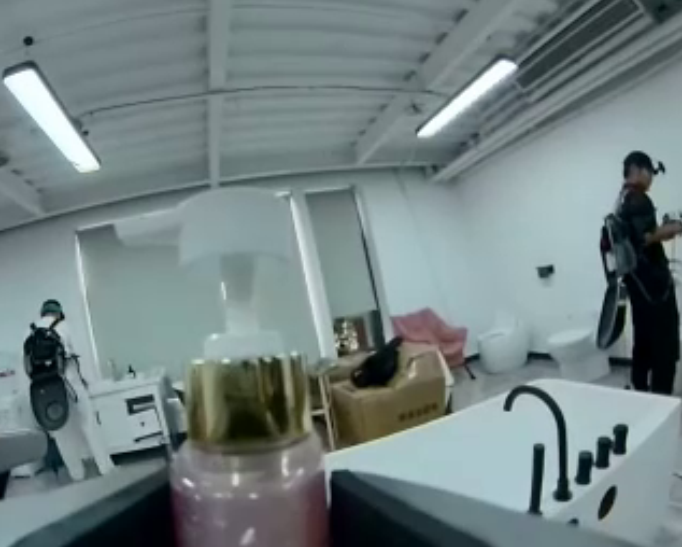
Operator: Along the viewing direction, how far away is the spot at pixel (248, 179), in feet?
Robot: Approximately 13 feet
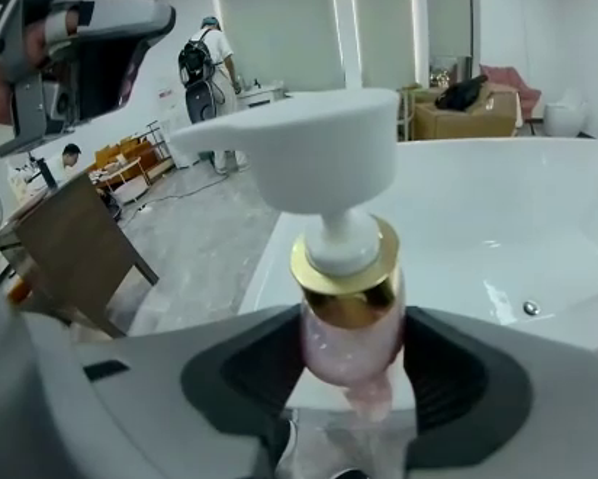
Operator: Along the viewing direction, how far away is the bathtub at (501, 217), in feet?
Robot: Approximately 2 feet
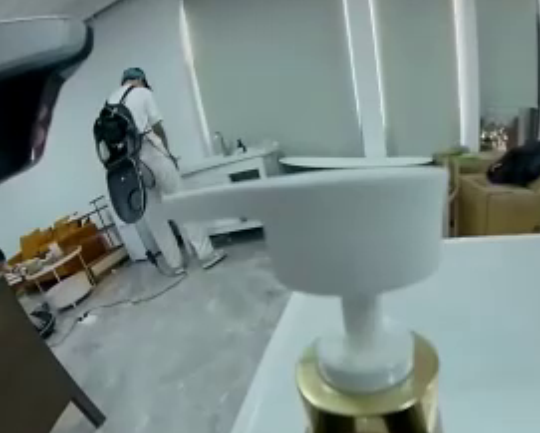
Operator: Along the viewing direction, how far away is the spot at pixel (445, 36), in feet?
Robot: Approximately 8 feet
